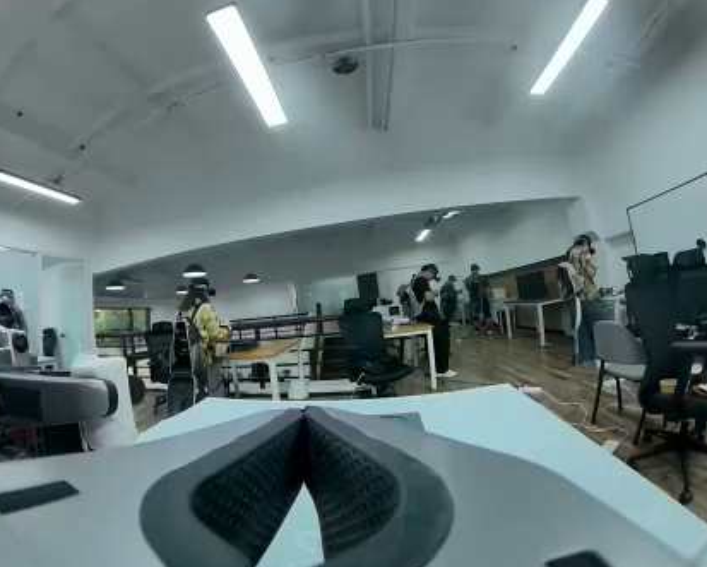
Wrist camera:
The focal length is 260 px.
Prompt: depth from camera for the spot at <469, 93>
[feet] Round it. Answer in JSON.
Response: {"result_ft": 9}

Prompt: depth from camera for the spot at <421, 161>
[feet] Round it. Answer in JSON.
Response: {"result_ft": 11}

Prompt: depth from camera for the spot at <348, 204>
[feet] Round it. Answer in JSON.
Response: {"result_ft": 11}

